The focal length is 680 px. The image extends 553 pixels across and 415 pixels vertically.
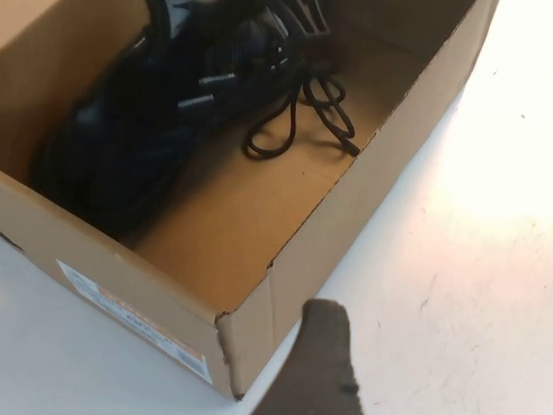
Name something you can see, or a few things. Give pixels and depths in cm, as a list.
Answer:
- shoe box (315, 256): 38.4 cm

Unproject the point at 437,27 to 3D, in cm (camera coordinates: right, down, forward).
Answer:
(11.9, -13.3, 50.9)

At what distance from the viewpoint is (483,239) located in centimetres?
46.8

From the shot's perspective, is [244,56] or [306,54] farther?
[306,54]

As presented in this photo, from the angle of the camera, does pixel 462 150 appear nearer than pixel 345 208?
No

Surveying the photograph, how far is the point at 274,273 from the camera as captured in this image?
0.325m

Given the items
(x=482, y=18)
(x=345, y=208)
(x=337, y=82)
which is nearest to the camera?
(x=345, y=208)

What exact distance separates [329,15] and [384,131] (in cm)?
23.7

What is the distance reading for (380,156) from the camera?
0.396 meters

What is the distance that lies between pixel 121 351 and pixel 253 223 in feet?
0.400

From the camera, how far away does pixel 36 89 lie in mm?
434

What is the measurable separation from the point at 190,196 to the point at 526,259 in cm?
23.4

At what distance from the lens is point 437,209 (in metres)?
0.481

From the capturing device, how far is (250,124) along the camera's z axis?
0.520m

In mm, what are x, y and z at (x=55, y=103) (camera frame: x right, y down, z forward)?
(-145, -69, 453)

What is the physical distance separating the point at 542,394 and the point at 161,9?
1.053ft

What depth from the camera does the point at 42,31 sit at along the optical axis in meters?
0.419

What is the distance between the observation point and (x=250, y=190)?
489 millimetres
